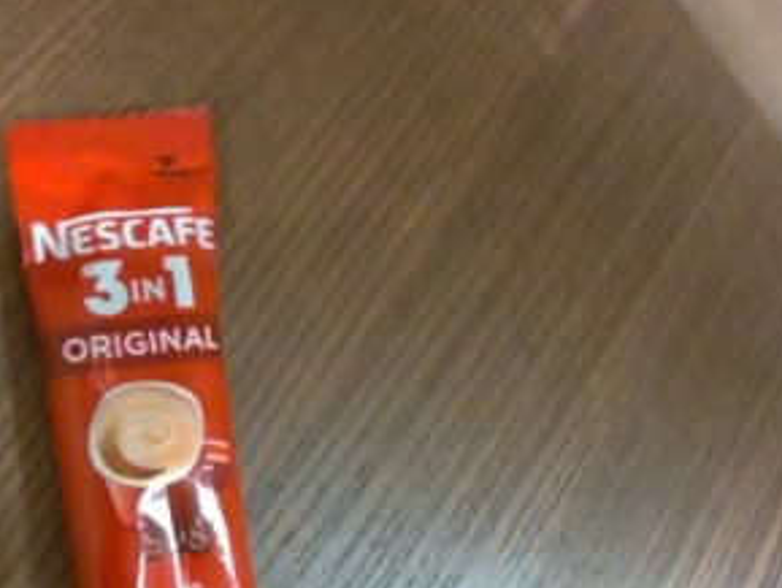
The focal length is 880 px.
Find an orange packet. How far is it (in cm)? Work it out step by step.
Pixel: (112, 174)
Edge pixels: (67, 508), (239, 488)
Size in pixels = √((239 - 67)² + (508 - 488)²) = 173 px
Actual size ≈ 2.8 cm
Distance = focal length · actual size / size in pixels = 880 · 2.8 / 173 = 14.2 cm
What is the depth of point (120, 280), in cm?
13.9
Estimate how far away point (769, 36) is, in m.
0.221
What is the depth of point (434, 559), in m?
0.173
